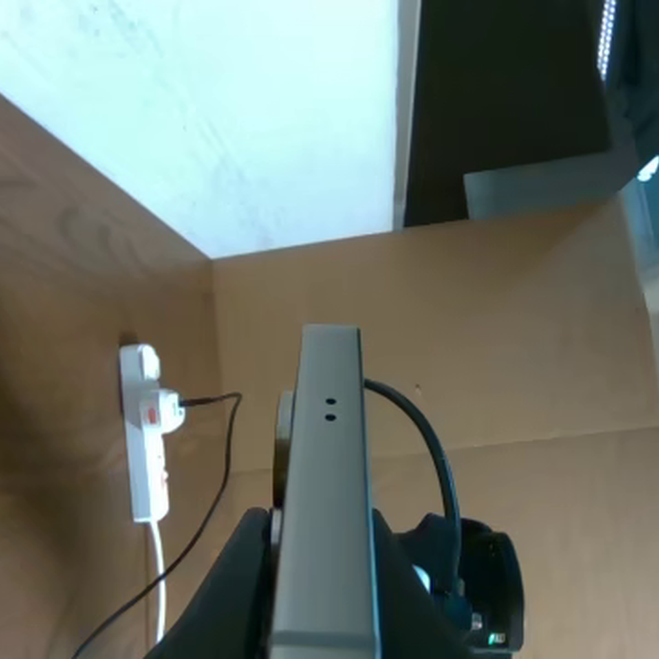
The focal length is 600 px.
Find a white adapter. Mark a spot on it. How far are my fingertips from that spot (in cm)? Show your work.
Where the fingertips would meet: pixel (311, 540), depth ≈ 9.5 cm
White adapter: pixel (152, 410), depth ≈ 67.4 cm
Ahead = object depth - fingertip depth = 67.4 - 9.5 = 57.9 cm
Right of the fingertips ≈ -18.6 cm
Down from the fingertips ≈ 5.8 cm
Total distance = √(ahead² + right² + down²) = √(57.9² + (-18.6)² + 5.8²) = 61.1 cm
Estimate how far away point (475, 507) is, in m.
1.024
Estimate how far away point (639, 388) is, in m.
1.002
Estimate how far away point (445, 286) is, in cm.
108.0
